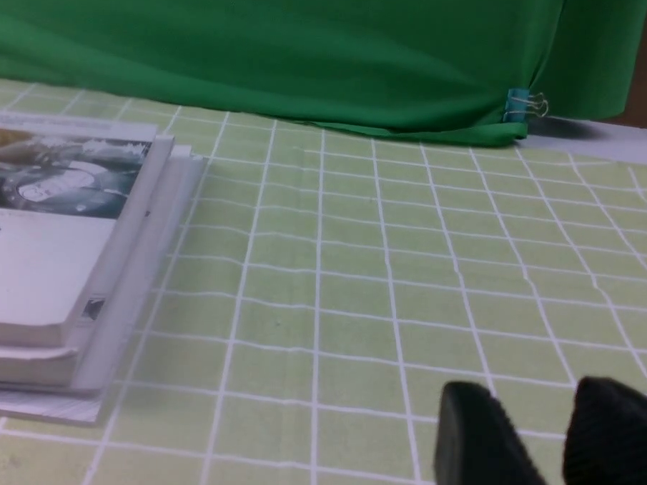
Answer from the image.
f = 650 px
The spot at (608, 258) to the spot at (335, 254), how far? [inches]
Around 7.6 in
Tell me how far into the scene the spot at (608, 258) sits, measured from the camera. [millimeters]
Around 464 mm
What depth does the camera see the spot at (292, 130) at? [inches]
Around 24.2 in
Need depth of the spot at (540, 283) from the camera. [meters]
Around 0.423 m
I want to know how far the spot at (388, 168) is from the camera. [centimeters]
Around 56.1 cm
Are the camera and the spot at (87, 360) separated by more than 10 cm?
Yes
